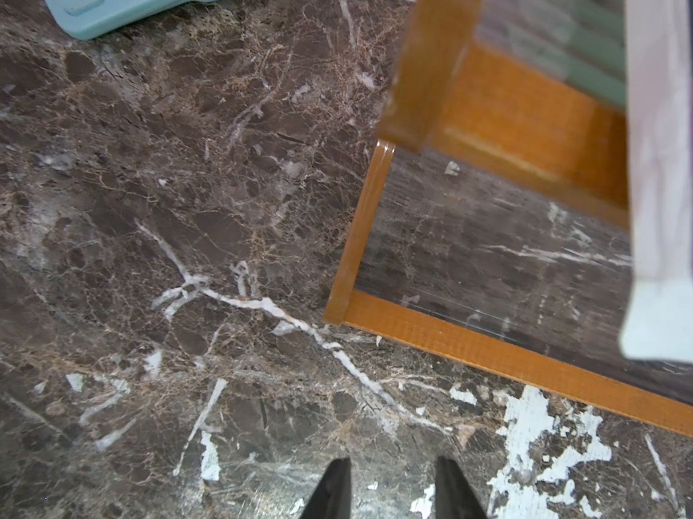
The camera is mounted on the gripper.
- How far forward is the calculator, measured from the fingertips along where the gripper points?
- ~6.8 in
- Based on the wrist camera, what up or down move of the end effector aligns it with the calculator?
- Up: 5.2 in
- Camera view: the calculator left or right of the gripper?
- Left
